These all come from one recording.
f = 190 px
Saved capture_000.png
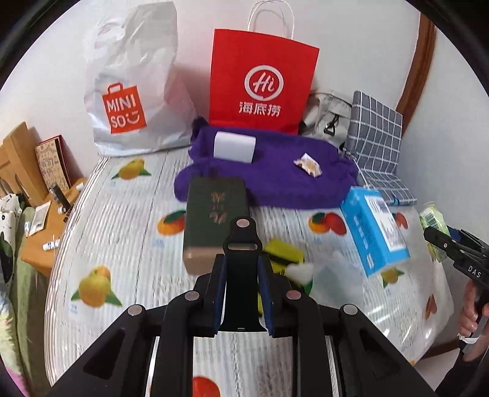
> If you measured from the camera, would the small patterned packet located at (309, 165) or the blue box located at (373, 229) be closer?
The blue box
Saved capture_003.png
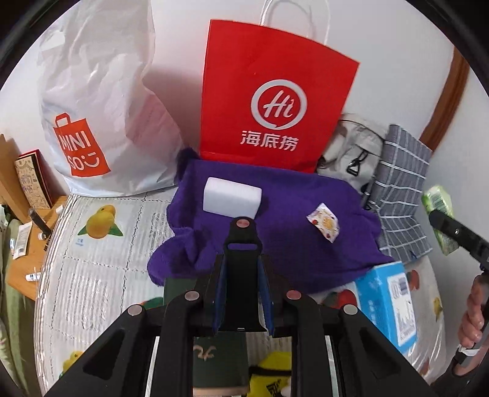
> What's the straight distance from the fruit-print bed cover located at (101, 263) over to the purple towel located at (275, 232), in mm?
272 mm
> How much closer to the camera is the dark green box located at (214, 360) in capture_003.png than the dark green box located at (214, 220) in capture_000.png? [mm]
87 mm
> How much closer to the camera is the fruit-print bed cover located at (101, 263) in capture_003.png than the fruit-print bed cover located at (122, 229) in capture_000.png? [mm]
45 mm
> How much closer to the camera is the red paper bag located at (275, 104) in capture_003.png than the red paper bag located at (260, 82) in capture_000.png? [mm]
91 mm
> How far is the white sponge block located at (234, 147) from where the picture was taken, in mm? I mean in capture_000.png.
358 mm
